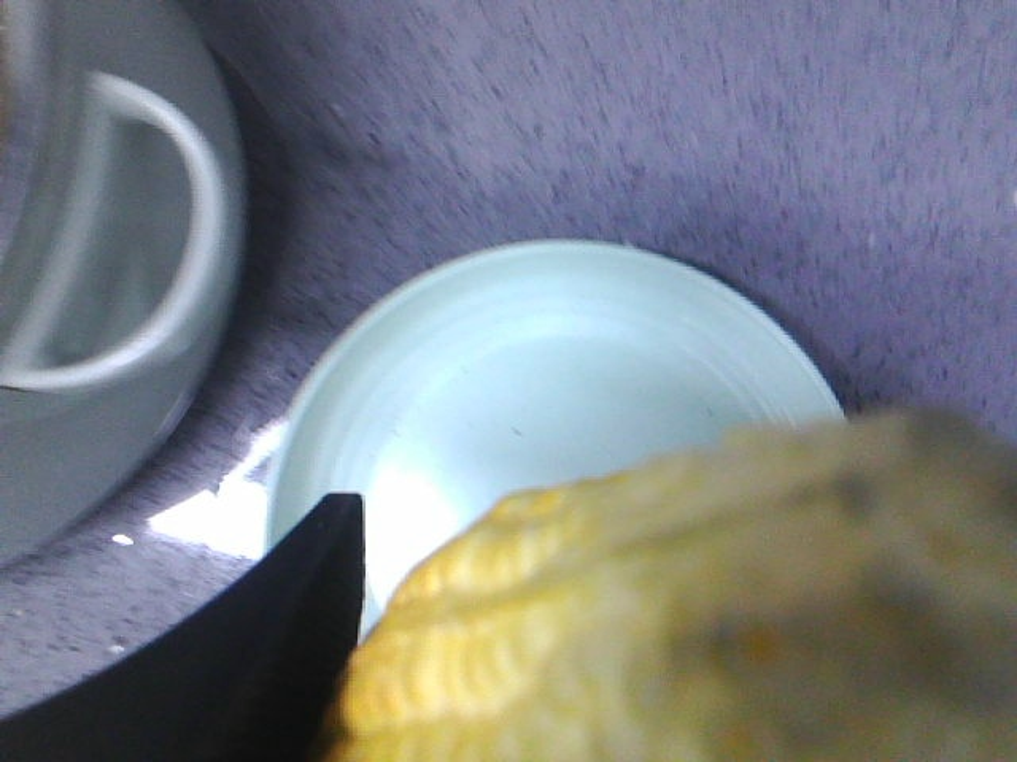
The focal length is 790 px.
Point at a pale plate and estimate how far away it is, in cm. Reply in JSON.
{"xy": [542, 364], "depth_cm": 28.6}
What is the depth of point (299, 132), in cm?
31.0
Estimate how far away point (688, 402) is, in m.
0.279
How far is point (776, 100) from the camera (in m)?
0.305
